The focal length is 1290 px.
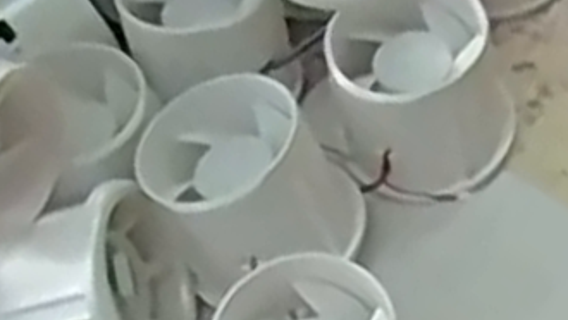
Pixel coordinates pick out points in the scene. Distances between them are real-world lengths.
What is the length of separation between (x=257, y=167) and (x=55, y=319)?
0.073 m

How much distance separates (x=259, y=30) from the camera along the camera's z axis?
0.413 m

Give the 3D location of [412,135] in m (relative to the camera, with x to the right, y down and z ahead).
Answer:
(0.039, -0.008, 0.388)

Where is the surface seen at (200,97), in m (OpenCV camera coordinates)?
(-0.025, -0.019, 0.392)

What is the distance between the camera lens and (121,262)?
1.240 feet

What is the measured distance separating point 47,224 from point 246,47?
0.088m

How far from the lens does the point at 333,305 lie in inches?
13.87

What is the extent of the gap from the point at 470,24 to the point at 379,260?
80 millimetres

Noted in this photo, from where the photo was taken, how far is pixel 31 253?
36.1 centimetres

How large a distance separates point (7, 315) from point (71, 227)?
0.029 metres

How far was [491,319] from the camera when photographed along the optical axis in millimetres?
375

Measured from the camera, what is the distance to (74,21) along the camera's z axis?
427 mm

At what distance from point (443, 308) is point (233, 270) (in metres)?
0.063

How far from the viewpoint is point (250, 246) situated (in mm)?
375

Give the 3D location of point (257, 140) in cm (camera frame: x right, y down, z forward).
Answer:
(-0.8, -0.6, 38.4)

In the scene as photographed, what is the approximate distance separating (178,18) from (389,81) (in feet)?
0.260

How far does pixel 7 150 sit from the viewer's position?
377mm

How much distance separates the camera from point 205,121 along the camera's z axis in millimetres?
393
